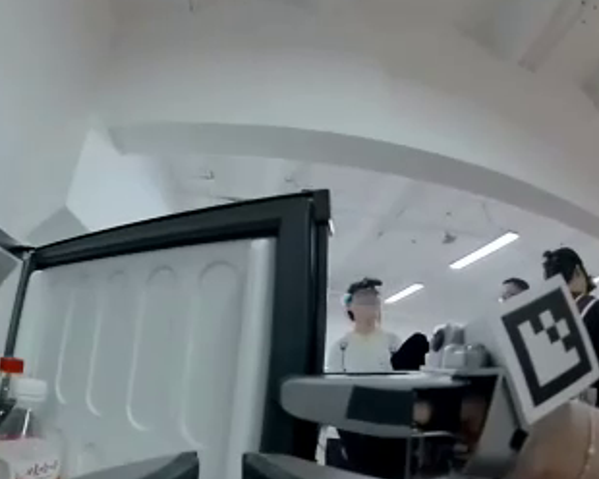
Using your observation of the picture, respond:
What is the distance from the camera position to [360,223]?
4.017m

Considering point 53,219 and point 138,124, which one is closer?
point 53,219

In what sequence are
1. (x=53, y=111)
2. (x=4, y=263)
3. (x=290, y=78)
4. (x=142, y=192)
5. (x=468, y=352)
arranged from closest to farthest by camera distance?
(x=468, y=352) → (x=4, y=263) → (x=53, y=111) → (x=290, y=78) → (x=142, y=192)

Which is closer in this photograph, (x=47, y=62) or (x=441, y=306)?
(x=47, y=62)

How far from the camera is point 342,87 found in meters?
1.539

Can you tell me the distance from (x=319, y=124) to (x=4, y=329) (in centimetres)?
141.6

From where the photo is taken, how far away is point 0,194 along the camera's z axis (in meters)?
0.720

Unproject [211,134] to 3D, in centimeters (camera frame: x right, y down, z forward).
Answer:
(-40.0, -52.3, 137.5)

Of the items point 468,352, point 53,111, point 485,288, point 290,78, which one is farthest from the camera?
point 485,288

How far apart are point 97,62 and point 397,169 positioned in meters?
1.744

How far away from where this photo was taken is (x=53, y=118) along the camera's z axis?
1.009 metres

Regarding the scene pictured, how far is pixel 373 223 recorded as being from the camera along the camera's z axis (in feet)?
13.210

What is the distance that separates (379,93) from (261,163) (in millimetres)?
1650

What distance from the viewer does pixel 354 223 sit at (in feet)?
13.250

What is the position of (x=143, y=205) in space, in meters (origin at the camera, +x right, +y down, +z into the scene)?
(-1.254, -0.327, 2.211)

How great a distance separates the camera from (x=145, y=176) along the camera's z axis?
2221 millimetres

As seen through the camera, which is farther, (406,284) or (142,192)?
(406,284)

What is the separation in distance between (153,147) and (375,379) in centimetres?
158.1

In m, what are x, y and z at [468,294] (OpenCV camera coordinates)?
(2.969, 0.828, 4.948)

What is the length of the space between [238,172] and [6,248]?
2.918 metres

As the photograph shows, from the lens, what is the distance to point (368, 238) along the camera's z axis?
14.276 ft

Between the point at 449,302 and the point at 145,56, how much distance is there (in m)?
5.521

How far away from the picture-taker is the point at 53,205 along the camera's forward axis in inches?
34.16
